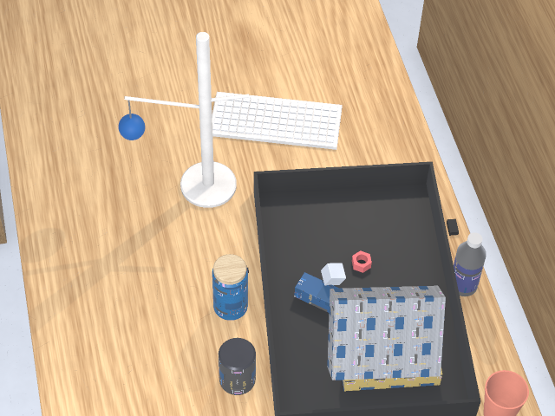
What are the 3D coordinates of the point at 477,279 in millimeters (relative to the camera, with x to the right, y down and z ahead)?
(421, 151, 2663)

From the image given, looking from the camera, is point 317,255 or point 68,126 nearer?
point 317,255

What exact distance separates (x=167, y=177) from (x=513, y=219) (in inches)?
40.27

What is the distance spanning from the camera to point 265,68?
10.114 feet

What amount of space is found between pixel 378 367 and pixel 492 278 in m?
1.11

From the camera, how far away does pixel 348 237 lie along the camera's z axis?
2.79 m

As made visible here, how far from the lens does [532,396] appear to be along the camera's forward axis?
8.418 feet

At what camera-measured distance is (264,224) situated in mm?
2804

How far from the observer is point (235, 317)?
8.680 feet

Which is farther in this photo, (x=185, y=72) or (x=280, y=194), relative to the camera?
(x=185, y=72)

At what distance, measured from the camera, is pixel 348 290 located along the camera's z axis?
2463mm

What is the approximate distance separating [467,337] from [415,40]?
1675 mm

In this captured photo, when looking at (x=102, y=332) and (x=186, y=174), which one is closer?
(x=102, y=332)

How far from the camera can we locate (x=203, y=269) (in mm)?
2732

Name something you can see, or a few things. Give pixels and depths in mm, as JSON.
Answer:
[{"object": "nut", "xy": [362, 266], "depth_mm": 2717}, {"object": "bottle", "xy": [469, 264], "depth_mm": 2607}]

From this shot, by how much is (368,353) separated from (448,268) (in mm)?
327

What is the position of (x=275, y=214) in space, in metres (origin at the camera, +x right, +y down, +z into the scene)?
(-0.005, 0.014, 2.820)

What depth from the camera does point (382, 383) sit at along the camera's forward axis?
254.7 cm
